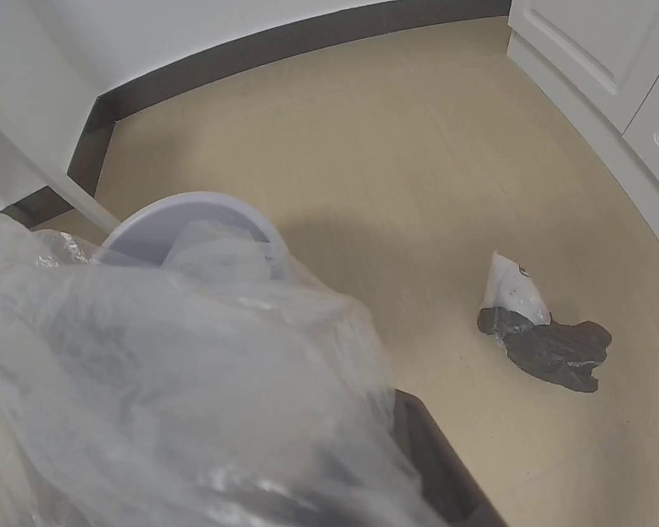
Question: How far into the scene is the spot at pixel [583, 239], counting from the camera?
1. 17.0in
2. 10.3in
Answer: 1. 17.0in

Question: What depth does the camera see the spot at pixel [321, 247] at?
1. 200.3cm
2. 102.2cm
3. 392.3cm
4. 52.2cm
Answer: 4. 52.2cm

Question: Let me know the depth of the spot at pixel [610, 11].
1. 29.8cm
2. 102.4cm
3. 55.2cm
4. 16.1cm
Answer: 1. 29.8cm

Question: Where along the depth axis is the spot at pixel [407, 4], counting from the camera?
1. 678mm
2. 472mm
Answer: 1. 678mm

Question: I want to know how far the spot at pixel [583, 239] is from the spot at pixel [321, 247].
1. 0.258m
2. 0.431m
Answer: 2. 0.431m

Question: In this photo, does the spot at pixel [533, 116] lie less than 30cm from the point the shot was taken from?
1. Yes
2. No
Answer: 2. No

